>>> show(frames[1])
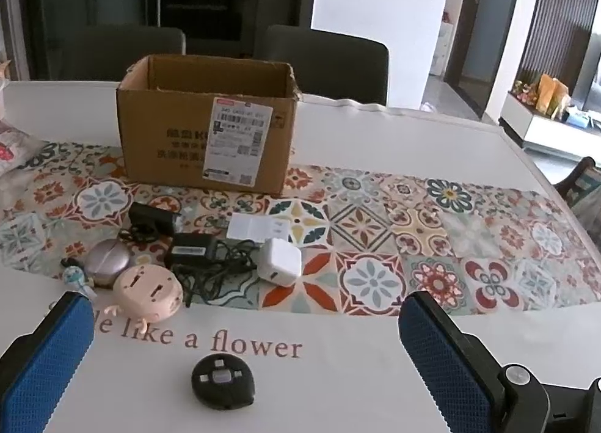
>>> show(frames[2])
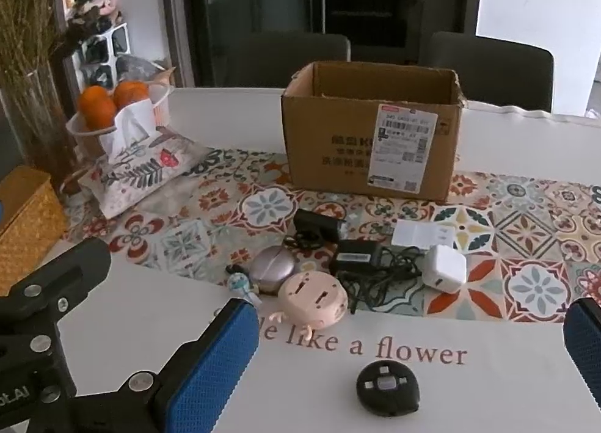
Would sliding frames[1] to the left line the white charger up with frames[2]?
no
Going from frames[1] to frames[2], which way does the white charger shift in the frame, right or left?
right
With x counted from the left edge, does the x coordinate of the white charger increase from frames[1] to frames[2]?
yes
